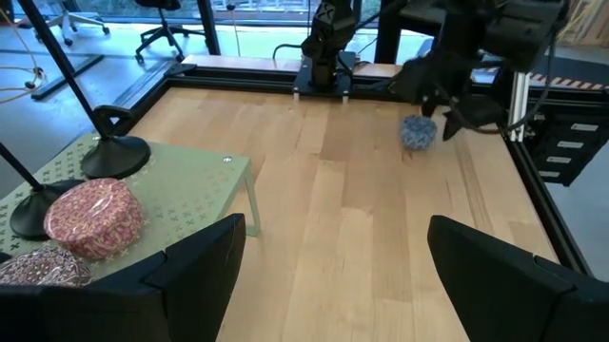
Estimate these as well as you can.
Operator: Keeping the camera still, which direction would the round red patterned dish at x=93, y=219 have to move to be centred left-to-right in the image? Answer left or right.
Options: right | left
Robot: right
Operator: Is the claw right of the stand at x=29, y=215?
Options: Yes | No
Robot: Yes
